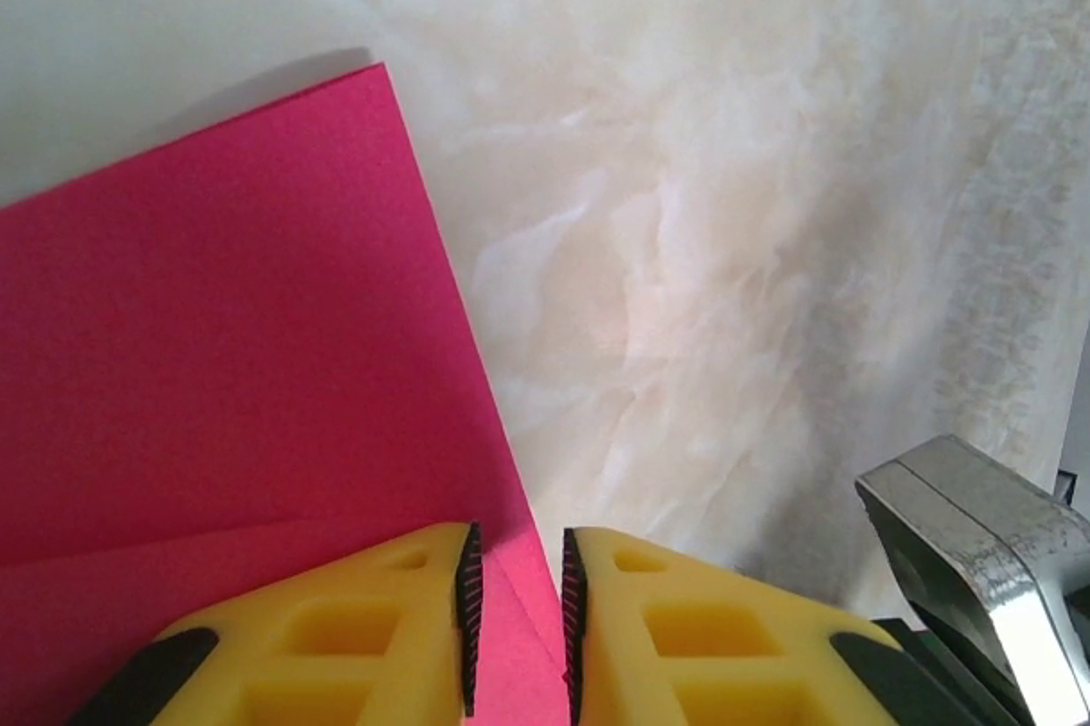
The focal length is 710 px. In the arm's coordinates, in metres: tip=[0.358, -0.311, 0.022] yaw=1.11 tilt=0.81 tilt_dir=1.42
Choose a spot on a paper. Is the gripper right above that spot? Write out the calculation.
Paper: pixel (223, 389)
Where the gripper would land: (493, 542)
Gap right in the picture ≈ -0.034 m
Gap up in the picture ≈ 0.031 m
Picture right, in the arm's axes = (cos(yaw), sin(yaw)) = (cos(1.11), sin(1.11)) = (0.445, 0.896)
Picture up, in the arm's axes = (-sin(yaw), cos(yaw)) = (-0.896, 0.445)
Move = gap right * picture right + gap up * picture up = -0.034 * (0.445, 0.896) + 0.031 * (-0.896, 0.445) = (-0.043, -0.017) m
New position = tip + move = (0.358, -0.311) + (-0.043, -0.017) = (0.315, -0.328) m
Distance to move = sqrt((-0.043)^2 + (-0.017)^2) = 0.046 m
Lined up (within 0.02 m)? 0.046 >= 0.02, so no
